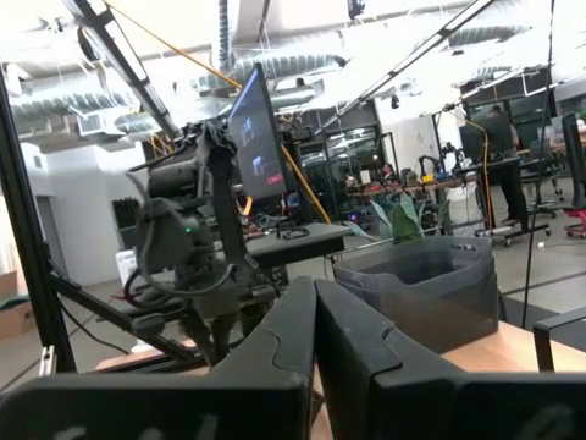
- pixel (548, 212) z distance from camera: 454.0 centimeters.
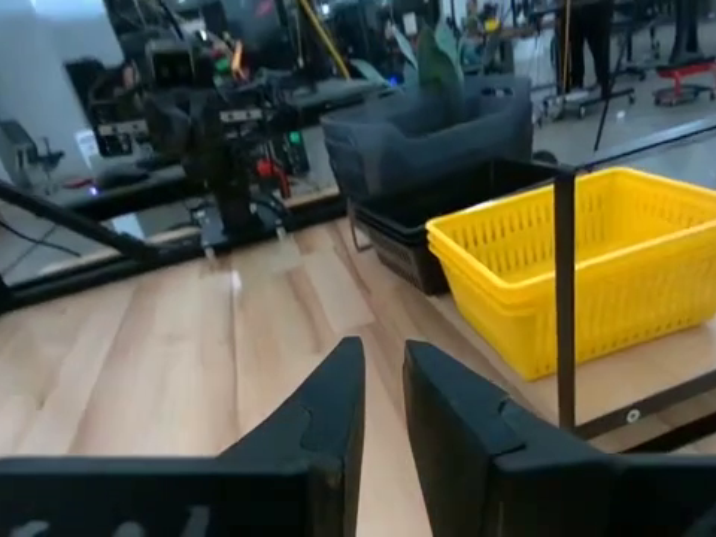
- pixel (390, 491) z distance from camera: 28.7 centimeters.
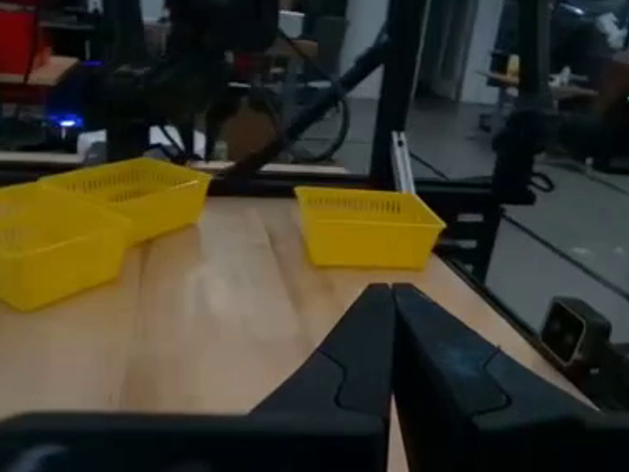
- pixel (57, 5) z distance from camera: 339.2 centimeters.
